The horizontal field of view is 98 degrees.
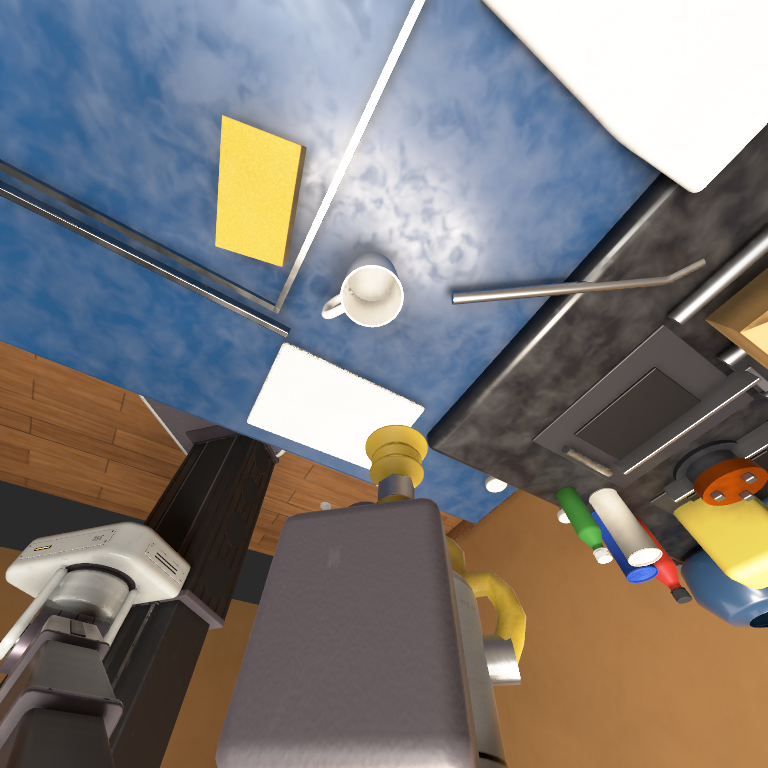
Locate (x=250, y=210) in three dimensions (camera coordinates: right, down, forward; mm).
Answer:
(-152, -198, 380)

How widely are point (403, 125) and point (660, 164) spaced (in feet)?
0.947

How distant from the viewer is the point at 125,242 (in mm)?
426

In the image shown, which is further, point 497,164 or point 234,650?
point 234,650

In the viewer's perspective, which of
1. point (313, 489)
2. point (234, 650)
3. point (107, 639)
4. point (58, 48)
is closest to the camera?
point (58, 48)

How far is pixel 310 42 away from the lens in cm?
33.1

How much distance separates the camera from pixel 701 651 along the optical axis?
1073mm

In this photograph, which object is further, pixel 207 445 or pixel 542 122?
pixel 207 445

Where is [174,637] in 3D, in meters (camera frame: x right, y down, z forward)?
(-0.536, 0.649, 0.851)

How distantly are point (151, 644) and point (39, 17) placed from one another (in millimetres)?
1126

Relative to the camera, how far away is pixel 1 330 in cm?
48.5

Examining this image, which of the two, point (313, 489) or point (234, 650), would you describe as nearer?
point (313, 489)

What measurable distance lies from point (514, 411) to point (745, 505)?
0.502 metres

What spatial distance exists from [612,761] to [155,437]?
2.330 meters

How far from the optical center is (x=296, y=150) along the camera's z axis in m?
0.351

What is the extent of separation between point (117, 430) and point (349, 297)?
1.911 meters

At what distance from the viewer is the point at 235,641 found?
2.557m

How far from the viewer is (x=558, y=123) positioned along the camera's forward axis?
373 mm

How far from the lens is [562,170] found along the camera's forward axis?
15.67 inches

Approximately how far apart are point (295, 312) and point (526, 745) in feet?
6.480

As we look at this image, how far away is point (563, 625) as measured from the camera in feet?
4.779

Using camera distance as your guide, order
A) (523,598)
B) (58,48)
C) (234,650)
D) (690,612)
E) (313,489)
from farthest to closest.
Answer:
1. (234,650)
2. (313,489)
3. (523,598)
4. (690,612)
5. (58,48)

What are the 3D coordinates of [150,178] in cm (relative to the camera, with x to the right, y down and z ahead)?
(-27.3, -24.1, 38.9)
